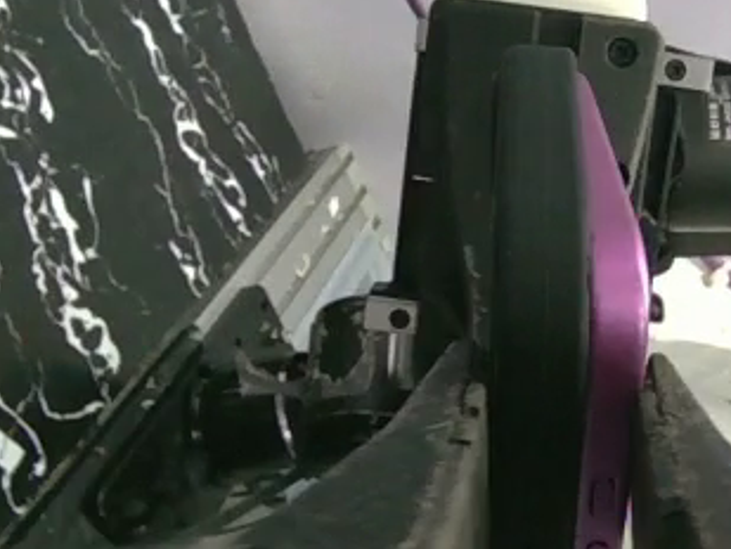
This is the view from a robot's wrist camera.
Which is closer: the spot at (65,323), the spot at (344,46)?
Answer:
The spot at (65,323)
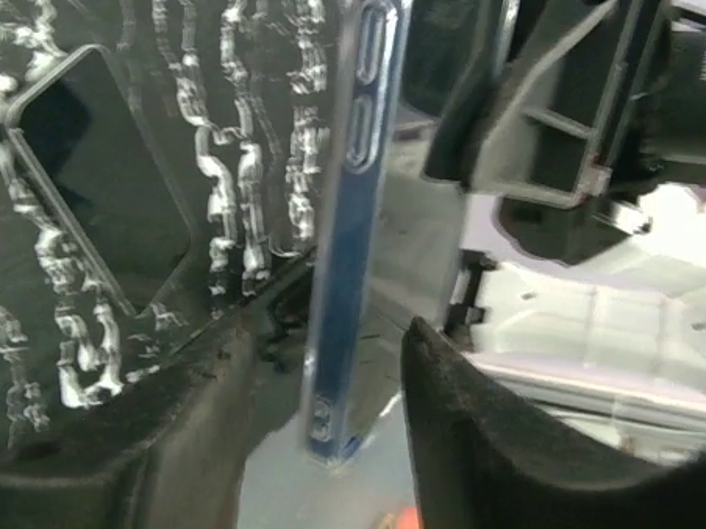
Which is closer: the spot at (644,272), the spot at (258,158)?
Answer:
The spot at (644,272)
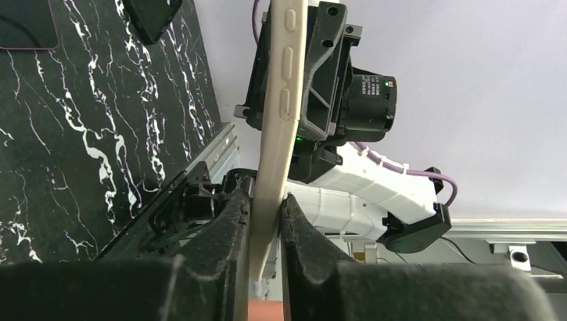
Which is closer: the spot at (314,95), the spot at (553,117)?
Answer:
The spot at (314,95)
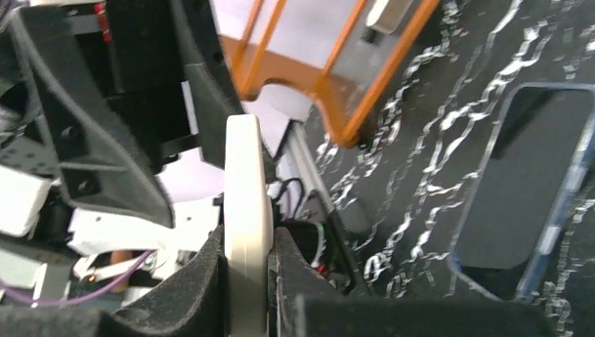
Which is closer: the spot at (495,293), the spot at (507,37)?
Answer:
The spot at (495,293)
